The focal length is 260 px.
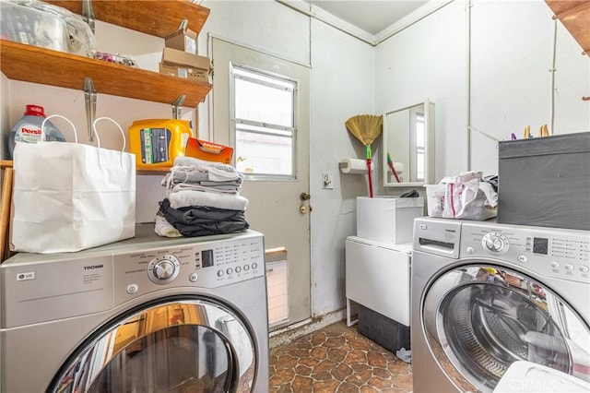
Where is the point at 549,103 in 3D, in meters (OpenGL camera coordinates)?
(1.44, 0.52, -1.46)

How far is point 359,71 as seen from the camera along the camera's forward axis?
7.61 feet

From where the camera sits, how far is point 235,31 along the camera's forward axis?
169 centimetres

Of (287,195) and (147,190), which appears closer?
(147,190)

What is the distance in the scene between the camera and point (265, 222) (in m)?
1.82

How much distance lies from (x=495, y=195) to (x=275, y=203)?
1.25m

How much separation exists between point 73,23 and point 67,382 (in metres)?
1.28

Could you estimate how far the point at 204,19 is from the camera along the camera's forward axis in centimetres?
132

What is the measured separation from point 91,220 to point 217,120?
1029mm

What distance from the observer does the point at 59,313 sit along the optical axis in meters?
0.61

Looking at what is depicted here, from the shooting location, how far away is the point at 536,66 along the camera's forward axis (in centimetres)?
151

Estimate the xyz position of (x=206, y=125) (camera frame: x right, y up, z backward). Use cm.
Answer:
(-54, 44, -158)

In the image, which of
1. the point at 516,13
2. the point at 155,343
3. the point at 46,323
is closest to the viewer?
the point at 46,323

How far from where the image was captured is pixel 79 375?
63cm

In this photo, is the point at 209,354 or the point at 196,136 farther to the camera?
the point at 196,136

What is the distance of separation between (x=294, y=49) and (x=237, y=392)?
2.07m

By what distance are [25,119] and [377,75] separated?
2417 millimetres

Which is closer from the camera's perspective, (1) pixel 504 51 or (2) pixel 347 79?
(1) pixel 504 51

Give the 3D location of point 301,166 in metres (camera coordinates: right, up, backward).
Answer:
(0.05, 0.23, -1.98)

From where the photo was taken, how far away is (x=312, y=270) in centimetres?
203

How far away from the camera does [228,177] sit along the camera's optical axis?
979 millimetres

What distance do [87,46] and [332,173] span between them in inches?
64.9

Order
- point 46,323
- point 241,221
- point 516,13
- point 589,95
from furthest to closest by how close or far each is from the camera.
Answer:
point 516,13, point 589,95, point 241,221, point 46,323
